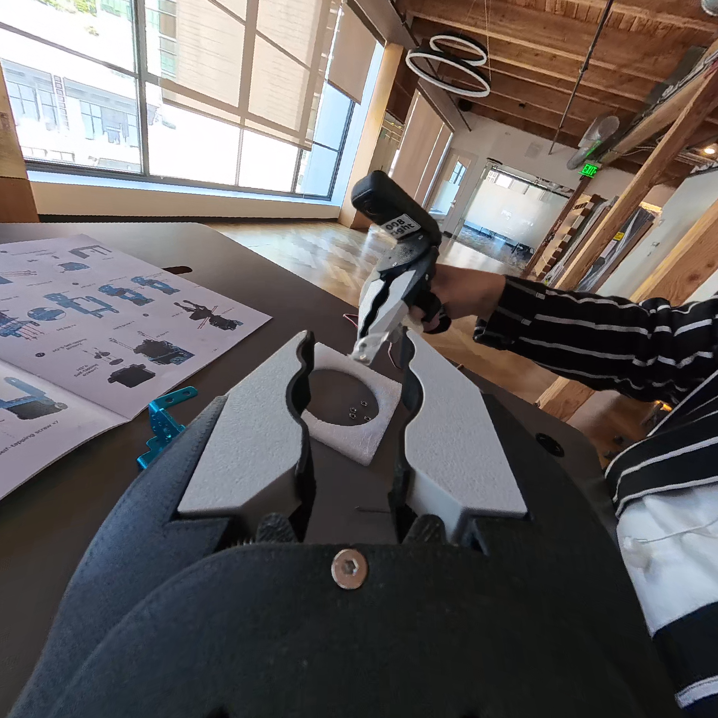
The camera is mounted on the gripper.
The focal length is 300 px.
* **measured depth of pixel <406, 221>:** 33.3 cm
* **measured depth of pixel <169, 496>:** 6.5 cm
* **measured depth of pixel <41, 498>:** 16.6 cm
